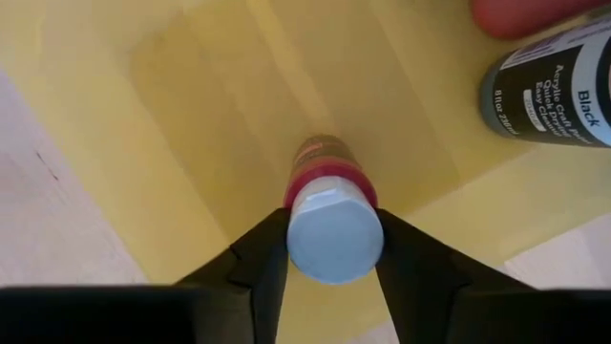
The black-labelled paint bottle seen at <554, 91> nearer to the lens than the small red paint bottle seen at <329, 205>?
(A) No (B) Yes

A

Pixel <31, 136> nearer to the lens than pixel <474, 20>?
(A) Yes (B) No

B

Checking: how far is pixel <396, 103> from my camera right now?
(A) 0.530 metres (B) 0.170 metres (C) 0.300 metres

B

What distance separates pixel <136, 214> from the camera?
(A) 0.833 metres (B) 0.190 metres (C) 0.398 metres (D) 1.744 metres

B

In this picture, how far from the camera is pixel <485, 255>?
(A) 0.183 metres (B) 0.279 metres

A

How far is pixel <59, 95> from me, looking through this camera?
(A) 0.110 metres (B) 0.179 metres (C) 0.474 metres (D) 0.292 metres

B

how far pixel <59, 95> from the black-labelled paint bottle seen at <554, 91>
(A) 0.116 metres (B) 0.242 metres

B

